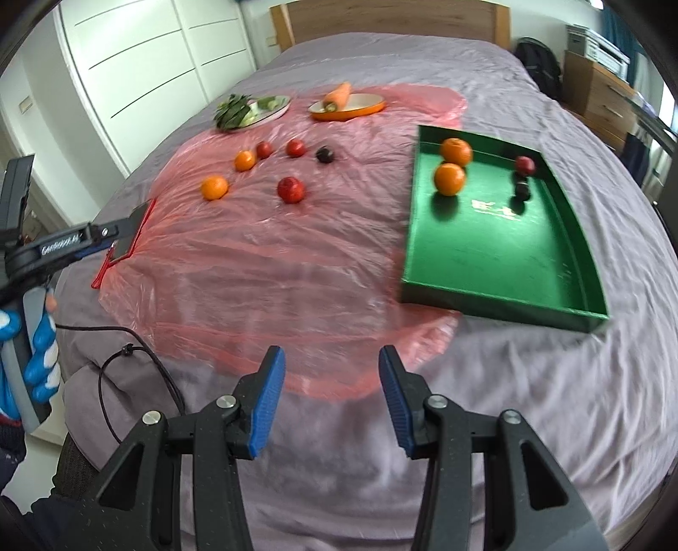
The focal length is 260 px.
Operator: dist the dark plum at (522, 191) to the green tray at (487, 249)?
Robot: 11.7 centimetres
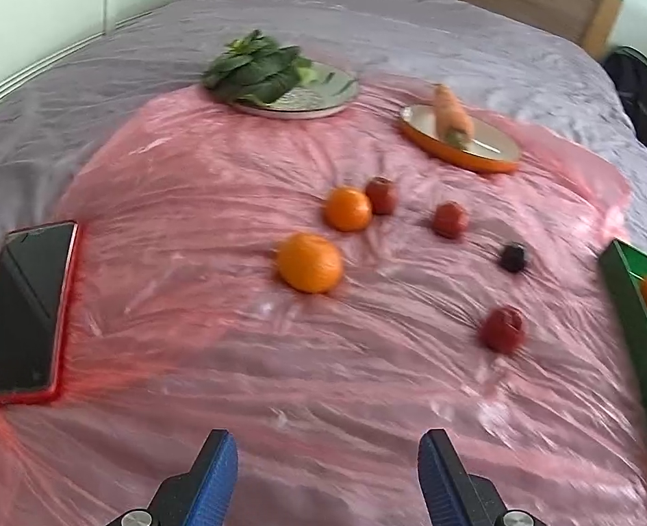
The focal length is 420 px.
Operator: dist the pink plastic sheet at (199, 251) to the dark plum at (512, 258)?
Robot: 25.7 centimetres
